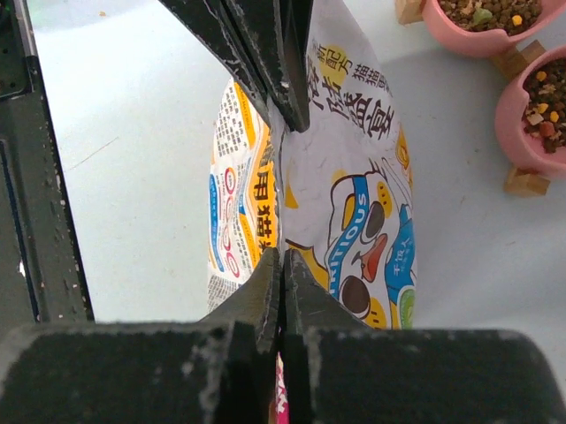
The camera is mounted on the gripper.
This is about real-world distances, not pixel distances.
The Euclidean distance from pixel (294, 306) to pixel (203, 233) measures 0.347 metres.
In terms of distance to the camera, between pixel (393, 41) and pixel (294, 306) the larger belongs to pixel (393, 41).
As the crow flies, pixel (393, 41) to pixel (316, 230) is 0.331 metres.
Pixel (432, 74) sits 0.410 metres from the camera.
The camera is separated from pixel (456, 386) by 0.031 metres.
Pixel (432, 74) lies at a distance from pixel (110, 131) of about 0.363 metres.
